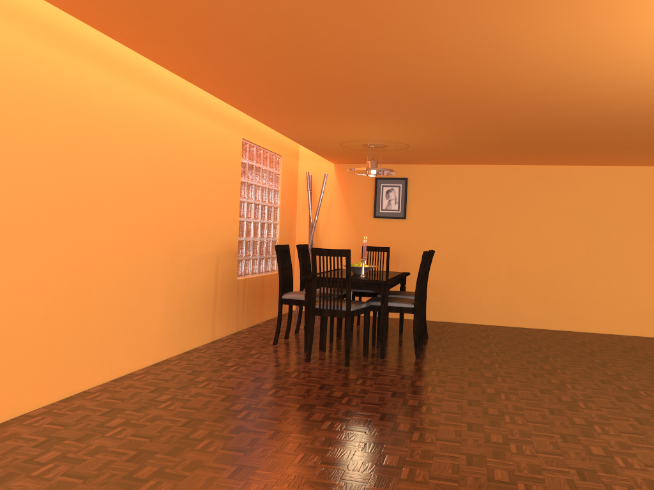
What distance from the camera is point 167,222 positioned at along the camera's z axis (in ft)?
12.5

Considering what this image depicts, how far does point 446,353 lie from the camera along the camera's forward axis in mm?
4439

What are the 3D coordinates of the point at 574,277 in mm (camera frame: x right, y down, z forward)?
(2558, 333, 5855)

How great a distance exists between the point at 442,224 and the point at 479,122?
237 centimetres

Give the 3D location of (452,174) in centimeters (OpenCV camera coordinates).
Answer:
(136, -77, 616)

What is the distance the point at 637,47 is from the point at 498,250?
3.85 metres

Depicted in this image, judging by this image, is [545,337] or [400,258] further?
[400,258]

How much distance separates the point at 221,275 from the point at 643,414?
3.11 meters

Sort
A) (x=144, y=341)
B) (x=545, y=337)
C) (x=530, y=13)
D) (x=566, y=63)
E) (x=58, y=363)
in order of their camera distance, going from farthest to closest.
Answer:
(x=545, y=337) → (x=144, y=341) → (x=58, y=363) → (x=566, y=63) → (x=530, y=13)

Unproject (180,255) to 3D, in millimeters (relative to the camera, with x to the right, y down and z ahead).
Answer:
(-1034, 74, 3997)

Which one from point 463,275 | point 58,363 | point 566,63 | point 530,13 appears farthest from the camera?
point 463,275

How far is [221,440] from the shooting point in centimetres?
241

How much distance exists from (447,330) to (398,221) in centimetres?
137

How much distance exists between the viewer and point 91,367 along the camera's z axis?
3.10 m

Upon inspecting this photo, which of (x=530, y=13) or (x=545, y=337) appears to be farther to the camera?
(x=545, y=337)

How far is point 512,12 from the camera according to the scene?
2028 millimetres

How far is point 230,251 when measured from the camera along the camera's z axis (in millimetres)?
4833

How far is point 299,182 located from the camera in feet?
21.6

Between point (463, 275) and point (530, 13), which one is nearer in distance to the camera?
point (530, 13)

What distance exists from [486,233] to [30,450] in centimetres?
490

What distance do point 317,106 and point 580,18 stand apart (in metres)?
1.87

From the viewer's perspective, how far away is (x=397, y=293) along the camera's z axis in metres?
4.86

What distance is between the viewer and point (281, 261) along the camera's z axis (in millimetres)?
4597
